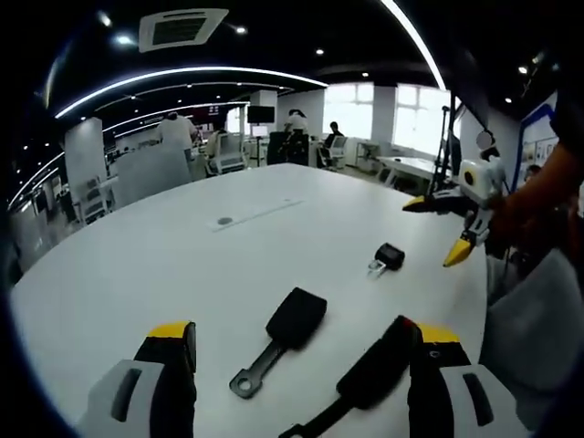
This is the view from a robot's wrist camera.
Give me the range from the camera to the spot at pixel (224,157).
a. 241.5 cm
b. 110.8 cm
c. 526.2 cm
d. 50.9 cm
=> a
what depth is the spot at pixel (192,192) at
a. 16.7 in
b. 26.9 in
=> b
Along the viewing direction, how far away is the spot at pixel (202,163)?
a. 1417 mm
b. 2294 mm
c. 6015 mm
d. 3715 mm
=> b
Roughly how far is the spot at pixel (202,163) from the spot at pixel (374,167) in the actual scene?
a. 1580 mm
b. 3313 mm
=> b
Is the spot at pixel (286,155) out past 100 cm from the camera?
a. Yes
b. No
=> a
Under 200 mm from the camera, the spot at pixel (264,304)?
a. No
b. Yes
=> a
